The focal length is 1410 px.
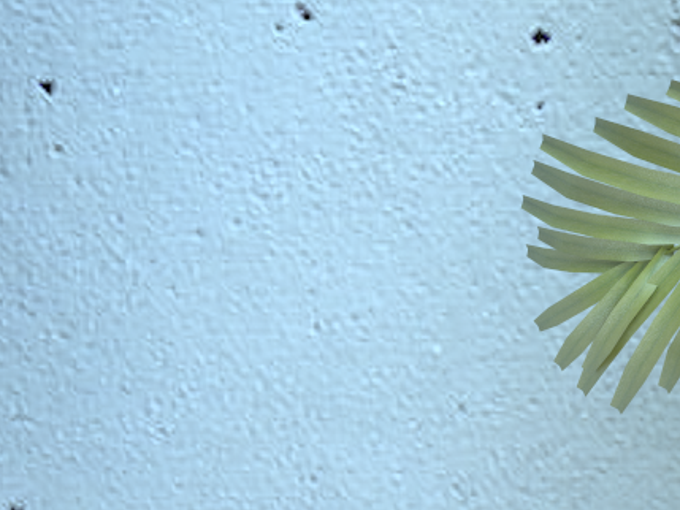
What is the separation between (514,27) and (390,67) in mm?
90

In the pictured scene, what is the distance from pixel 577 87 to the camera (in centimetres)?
98

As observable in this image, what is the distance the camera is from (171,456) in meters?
0.98

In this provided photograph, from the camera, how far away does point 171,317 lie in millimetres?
987

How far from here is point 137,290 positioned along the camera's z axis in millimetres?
990

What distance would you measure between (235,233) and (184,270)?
0.04 meters

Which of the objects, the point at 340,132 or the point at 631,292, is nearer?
the point at 631,292

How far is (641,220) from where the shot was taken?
0.62 metres

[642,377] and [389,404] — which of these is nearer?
[642,377]

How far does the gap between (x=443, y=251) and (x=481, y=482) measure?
16 centimetres

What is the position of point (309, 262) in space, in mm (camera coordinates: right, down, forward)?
(-21, 5, 983)

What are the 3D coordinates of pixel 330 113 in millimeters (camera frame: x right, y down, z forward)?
(-6, -99, 987)

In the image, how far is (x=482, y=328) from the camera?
0.97m

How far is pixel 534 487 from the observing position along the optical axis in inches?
38.0

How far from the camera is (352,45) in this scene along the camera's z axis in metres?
0.99

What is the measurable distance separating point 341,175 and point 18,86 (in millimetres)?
234

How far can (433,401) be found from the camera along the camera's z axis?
3.19ft

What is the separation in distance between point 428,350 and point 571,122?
19 cm

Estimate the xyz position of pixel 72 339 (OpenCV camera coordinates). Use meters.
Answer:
(-0.19, 0.06, 0.99)

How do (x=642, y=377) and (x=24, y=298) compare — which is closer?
(x=642, y=377)

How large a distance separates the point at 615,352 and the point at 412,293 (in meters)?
0.33
